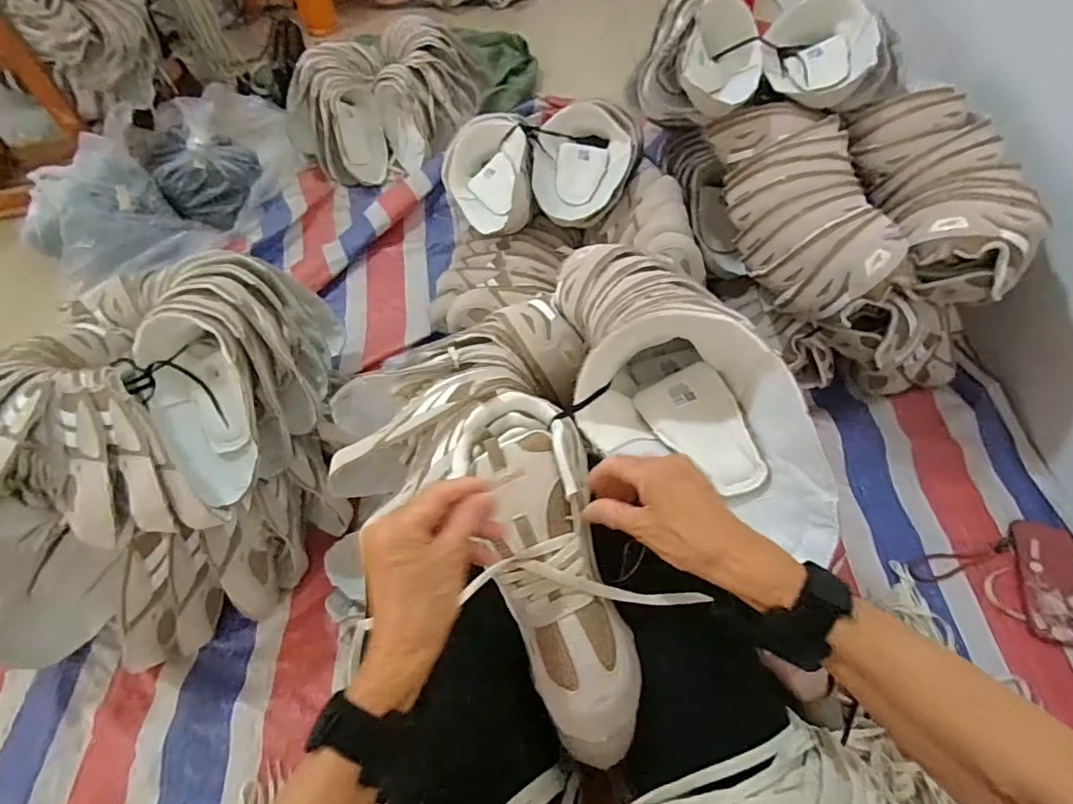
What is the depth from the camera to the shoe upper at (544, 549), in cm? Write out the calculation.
Edges: (494, 397), (620, 760)
True size parallel to the image plane ≈ 29.1 cm
Apparent size = √((620 − 494)² + (760 − 397)²) = 384 px
Focal length ≈ 540 px
Depth = focal length × true size ÷ apparent size = 540 × 29.1 ÷ 384 = 40.9 cm
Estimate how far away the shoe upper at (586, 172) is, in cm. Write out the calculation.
Edges: (585, 100), (585, 228)
True size parallel to the image plane ≈ 22.6 cm
Apparent size = 228 − 100 = 128 px
Depth = focal length × true size ÷ apparent size = 540 × 22.6 ÷ 128 = 95.3 cm
